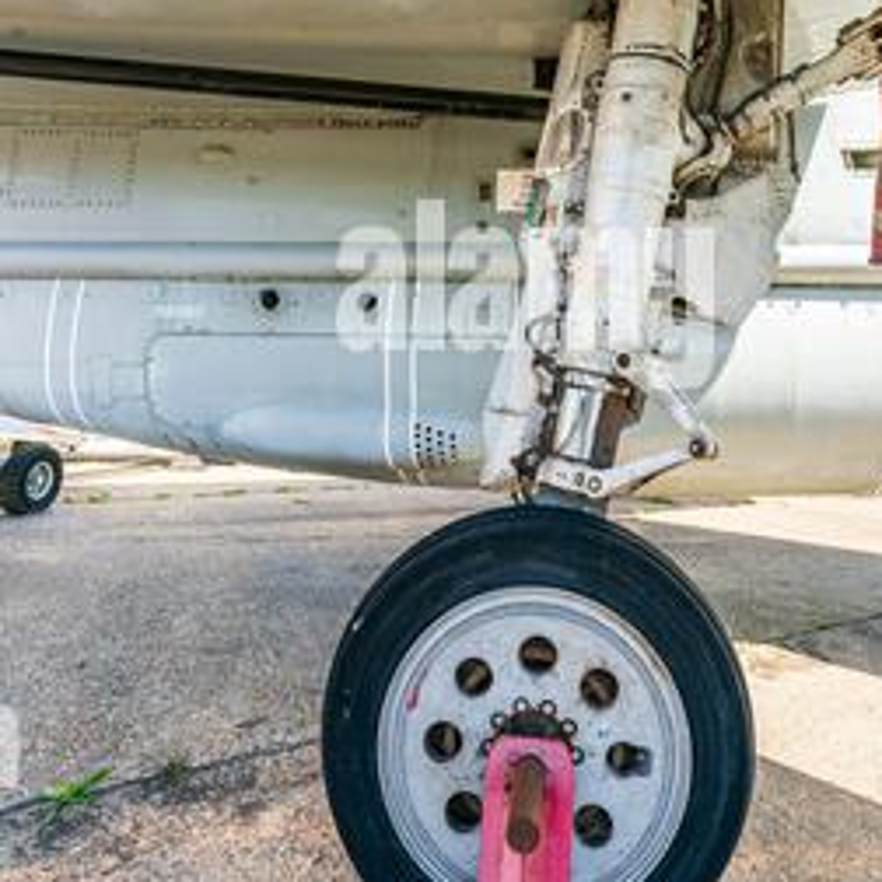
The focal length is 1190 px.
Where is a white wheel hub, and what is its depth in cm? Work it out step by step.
Pixel: (572, 698)
Edges: (390, 687), (687, 789)
Size in the image = √((687 − 390)² + (789 − 687)²) = 314 px
Real size ≈ 52.7 cm
Distance from the camera = focal length × real size ÷ size in the image = 1190 × 52.7 ÷ 314 = 199.7 cm
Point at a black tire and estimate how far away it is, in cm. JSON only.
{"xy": [635, 603], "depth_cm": 198.3}
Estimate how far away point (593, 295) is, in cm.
210.3
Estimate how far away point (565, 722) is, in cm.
199.6
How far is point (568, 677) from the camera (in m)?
2.007
